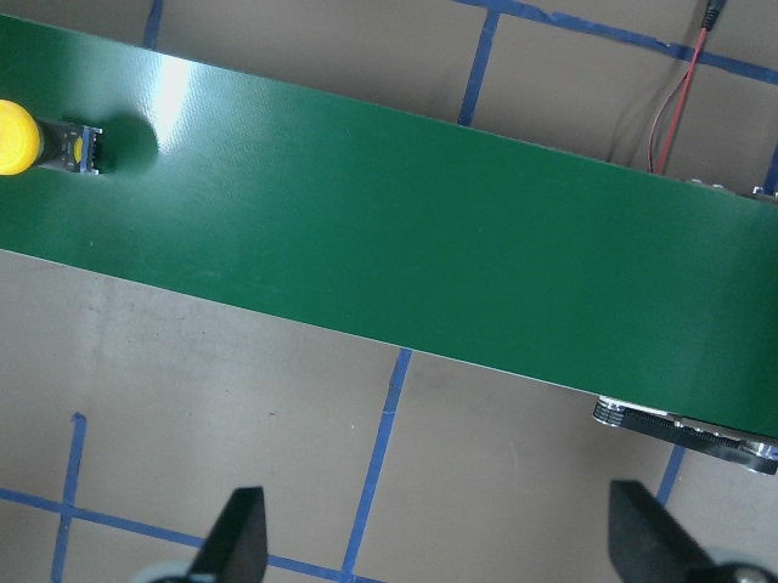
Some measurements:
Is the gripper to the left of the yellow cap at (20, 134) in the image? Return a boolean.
false
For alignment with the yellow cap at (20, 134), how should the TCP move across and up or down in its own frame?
left by 21.2 cm and up by 12.6 cm
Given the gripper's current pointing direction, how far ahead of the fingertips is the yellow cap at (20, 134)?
15.7 cm
